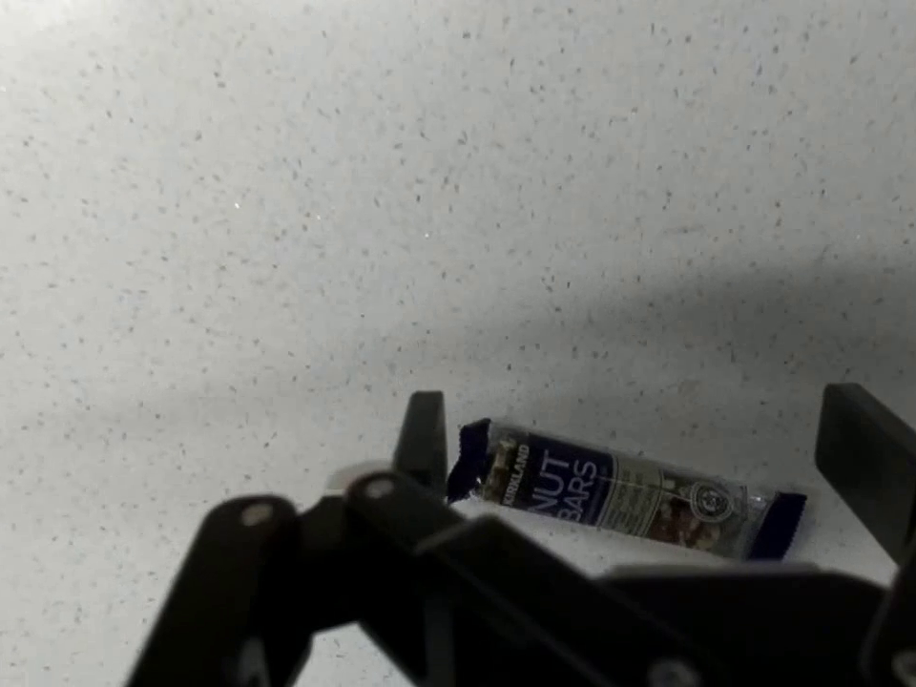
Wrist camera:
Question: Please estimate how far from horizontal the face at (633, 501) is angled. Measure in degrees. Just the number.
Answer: 5

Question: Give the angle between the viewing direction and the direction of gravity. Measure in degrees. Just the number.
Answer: 18

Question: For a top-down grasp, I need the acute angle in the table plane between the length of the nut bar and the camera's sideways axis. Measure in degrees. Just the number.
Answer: 13

